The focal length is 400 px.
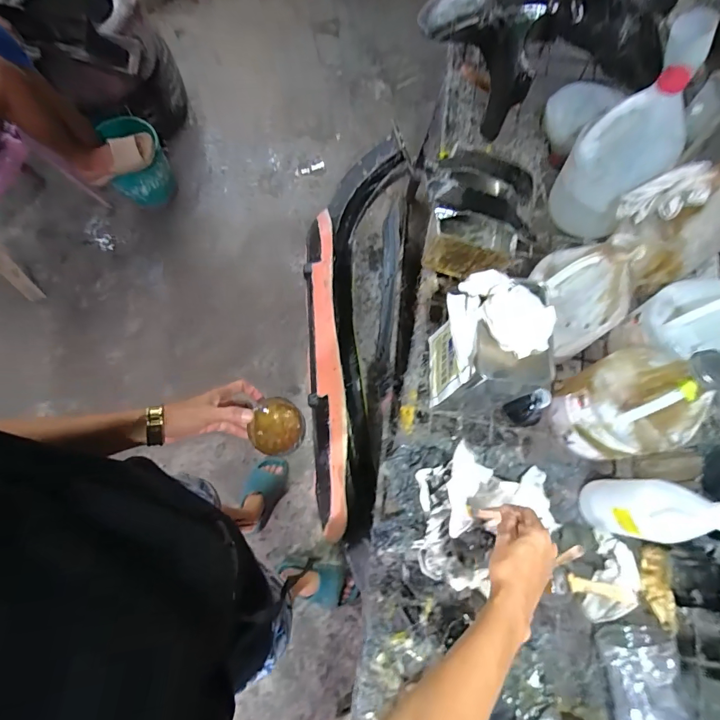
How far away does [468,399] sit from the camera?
0.760 meters

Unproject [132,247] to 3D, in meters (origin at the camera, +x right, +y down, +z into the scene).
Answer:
(-1.023, -0.508, 1.804)

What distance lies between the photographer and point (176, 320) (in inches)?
67.38

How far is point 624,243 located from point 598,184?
0.990ft

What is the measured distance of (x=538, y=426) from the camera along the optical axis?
30.61 inches

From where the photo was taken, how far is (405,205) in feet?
6.046

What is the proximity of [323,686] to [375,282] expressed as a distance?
4.821 feet

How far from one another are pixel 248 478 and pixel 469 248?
3.792 ft

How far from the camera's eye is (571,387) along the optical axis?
0.688 metres

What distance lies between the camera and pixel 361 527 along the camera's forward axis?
129.8 centimetres

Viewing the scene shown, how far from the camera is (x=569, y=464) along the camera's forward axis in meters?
0.736

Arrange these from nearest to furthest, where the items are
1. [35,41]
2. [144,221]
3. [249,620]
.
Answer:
1. [249,620]
2. [35,41]
3. [144,221]

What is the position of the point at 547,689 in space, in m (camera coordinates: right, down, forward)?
(0.297, 0.522, 0.634)

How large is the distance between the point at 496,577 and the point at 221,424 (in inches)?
16.14

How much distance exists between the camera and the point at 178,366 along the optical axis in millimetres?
1733

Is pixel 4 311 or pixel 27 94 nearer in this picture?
pixel 27 94

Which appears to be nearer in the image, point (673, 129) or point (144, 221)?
point (673, 129)

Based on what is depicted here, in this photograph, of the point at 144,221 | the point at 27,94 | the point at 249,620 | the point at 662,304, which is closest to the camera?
the point at 249,620

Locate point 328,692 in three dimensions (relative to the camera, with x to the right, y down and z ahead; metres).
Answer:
(-0.099, 1.032, 1.244)

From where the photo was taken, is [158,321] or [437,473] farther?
[158,321]

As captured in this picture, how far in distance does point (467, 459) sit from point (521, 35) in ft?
2.716

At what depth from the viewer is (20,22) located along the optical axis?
1.370 metres

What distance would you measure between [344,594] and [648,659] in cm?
94.4
